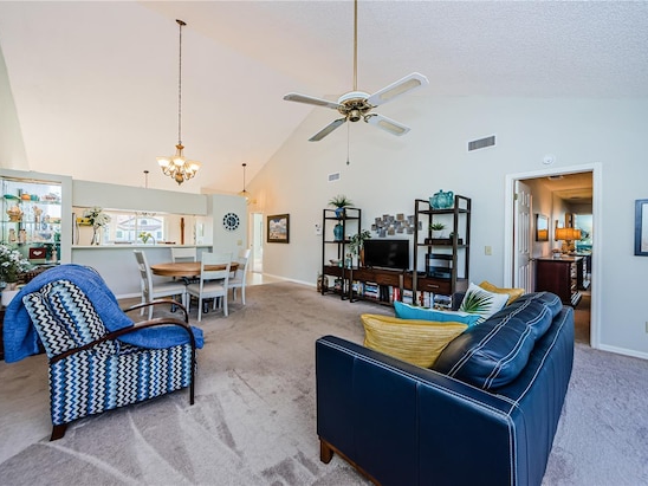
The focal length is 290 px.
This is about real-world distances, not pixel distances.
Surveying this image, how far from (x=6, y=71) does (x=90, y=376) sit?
5.11 meters

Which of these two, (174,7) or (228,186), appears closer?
(174,7)

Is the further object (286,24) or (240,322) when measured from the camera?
(240,322)

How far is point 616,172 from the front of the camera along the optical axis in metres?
3.25

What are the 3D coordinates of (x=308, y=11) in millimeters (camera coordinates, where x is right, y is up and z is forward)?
(-170, 2291, 2844)

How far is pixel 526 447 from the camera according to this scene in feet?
3.05

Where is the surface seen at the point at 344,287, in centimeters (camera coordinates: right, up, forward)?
(37, -86, 558)

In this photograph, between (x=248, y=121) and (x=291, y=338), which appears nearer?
(x=291, y=338)

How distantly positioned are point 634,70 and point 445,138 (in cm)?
218

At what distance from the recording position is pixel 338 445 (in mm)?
1414

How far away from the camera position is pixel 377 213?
5.57 m

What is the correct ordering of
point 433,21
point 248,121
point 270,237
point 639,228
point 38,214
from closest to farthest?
1. point 433,21
2. point 639,228
3. point 38,214
4. point 248,121
5. point 270,237

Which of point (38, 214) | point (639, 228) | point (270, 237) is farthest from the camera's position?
point (270, 237)

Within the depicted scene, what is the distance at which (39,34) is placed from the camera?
3633mm

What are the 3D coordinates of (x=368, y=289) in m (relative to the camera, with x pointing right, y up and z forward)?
(0.77, -0.83, 5.25)

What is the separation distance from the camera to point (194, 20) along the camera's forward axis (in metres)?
3.65

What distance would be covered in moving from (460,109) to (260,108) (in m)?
3.96

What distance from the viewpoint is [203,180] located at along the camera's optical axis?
8348 millimetres

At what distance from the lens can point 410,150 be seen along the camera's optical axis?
5.06m

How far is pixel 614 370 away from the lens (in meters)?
2.79

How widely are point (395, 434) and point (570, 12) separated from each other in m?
2.95

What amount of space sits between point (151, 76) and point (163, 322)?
471 cm

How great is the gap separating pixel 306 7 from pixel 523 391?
3.42 m
